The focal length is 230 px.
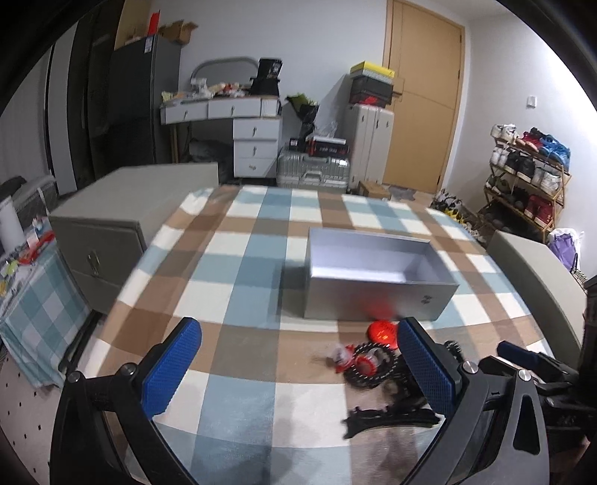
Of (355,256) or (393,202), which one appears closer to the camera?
(355,256)

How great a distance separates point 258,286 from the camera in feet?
0.942

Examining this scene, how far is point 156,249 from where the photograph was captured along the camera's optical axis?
322mm

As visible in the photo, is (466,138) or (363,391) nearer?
(363,391)

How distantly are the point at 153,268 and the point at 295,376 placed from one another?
0.821 ft

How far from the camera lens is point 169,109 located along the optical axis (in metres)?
1.292

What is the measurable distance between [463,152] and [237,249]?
2.496m

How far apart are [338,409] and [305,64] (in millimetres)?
2211

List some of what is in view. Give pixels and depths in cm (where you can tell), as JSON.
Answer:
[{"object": "open silver box", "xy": [377, 277]}, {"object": "checked cloth", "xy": [33, 298]}, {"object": "shoe rack", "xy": [526, 179]}, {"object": "checked tablecloth", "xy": [242, 261], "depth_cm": 32.5}]

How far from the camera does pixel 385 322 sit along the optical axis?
0.810ft

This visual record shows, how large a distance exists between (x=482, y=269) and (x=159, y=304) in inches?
22.33

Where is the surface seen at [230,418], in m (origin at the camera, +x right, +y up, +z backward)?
(-0.058, -0.137, -0.152)

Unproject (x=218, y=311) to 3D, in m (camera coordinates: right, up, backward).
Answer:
(-0.092, -0.064, -0.247)

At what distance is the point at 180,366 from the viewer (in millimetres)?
80

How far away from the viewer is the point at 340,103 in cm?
170.3

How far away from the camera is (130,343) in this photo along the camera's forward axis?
187 millimetres

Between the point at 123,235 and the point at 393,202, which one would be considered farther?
the point at 393,202

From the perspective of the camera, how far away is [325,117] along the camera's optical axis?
178.9cm
